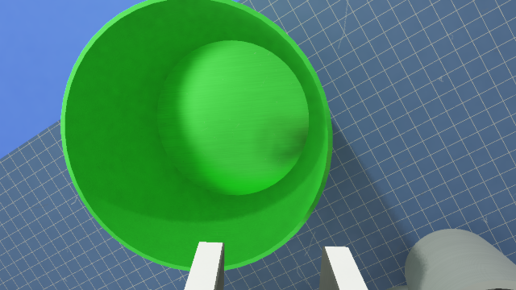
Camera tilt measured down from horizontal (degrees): 76
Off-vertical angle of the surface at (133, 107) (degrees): 11
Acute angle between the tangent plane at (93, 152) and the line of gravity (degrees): 1
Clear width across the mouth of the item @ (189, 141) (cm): 13.7
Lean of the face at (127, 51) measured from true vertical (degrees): 4
